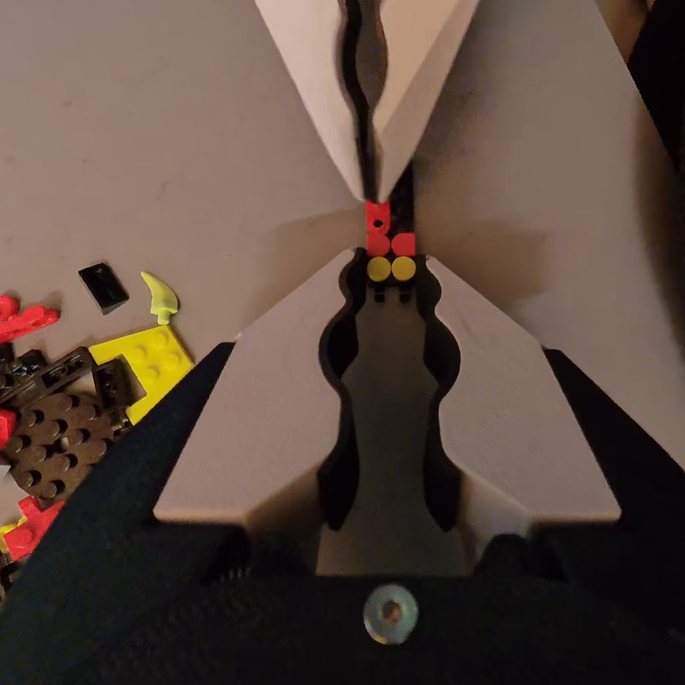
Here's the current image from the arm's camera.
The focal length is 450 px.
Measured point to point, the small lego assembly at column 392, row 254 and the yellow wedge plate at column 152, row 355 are 0.084 m apart.
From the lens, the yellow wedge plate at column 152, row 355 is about 0.155 m away.
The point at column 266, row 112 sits 0.164 m from the camera.
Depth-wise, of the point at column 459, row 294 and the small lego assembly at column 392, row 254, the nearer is the point at column 459, row 294.
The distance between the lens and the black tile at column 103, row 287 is 0.162 m.
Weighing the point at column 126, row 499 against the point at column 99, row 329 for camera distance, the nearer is the point at column 126, row 499.
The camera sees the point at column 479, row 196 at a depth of 0.152 m.
